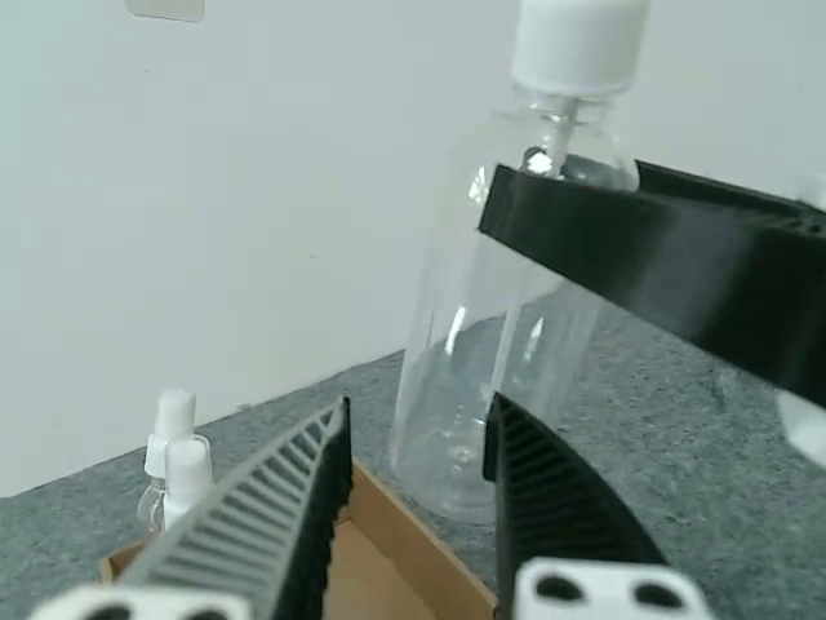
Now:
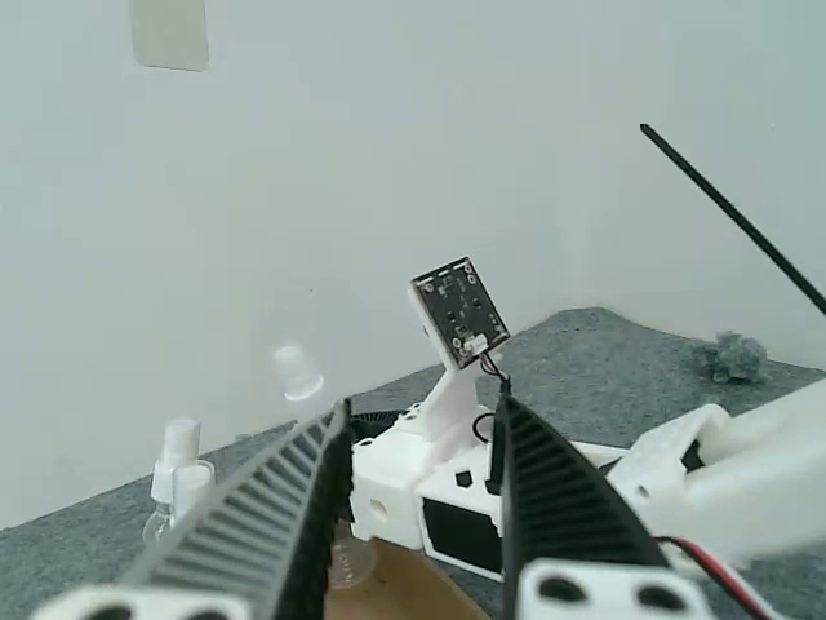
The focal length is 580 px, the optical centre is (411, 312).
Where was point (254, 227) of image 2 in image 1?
[253, 191]
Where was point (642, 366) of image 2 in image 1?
[651, 338]
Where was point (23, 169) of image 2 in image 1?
[10, 128]
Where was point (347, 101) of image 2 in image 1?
[350, 57]
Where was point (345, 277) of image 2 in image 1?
[347, 244]
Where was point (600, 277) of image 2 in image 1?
hidden
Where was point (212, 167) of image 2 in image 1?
[208, 127]
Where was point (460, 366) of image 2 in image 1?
moved
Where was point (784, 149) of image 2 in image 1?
[807, 113]
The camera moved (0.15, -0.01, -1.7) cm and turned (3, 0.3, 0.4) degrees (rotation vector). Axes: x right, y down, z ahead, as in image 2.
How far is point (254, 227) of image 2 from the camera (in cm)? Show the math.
Same point in image 1: (253, 191)
Lens distortion: small
With the camera's turn undone = (253, 191) rotated by (-3, -0.3, -0.4) degrees = (251, 223)
Disparity in y = 223 - 227 = -4 px, too small to triangulate
Depth by eye ≈ 53.2 cm
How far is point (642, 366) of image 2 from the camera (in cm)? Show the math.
Same point in image 1: (651, 338)
Lens distortion: small
With the camera's turn undone = (651, 338) rotated by (-3, -0.3, -0.4) degrees = (649, 367)
Disparity in x = 649 - 642 = 7 px, too small to triangulate
Depth by eye ≈ 67.5 cm
